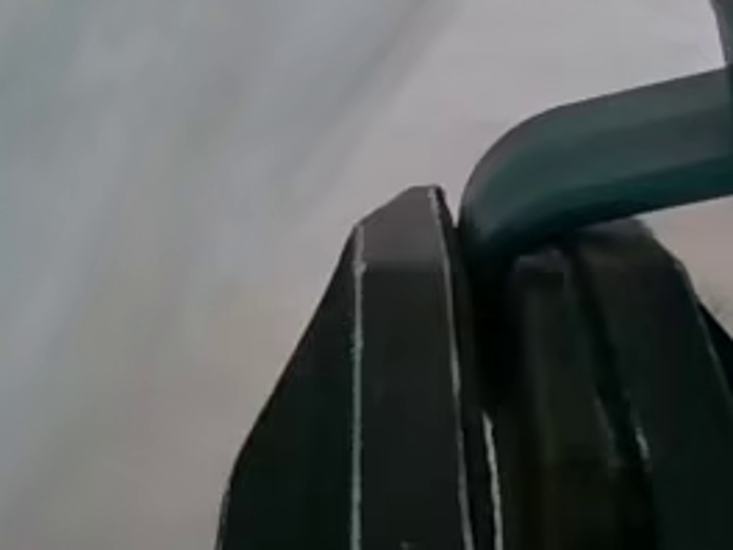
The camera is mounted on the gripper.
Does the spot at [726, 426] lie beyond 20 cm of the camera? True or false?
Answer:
False.
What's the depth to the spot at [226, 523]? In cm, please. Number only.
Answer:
6.3
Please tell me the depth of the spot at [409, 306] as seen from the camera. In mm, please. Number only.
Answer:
73
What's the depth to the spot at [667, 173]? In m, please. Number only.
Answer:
0.077
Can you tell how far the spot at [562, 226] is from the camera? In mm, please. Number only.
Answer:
80
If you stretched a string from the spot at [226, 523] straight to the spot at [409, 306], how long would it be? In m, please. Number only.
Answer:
0.019
